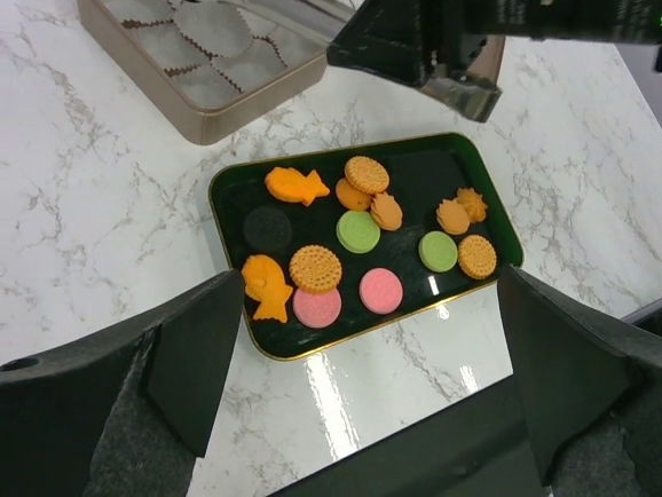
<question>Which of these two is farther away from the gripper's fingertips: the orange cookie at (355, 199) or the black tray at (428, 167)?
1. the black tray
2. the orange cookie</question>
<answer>1</answer>
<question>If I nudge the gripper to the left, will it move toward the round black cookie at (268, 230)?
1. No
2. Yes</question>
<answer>2</answer>
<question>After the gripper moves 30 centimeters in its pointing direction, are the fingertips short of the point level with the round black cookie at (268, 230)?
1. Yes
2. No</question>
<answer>2</answer>
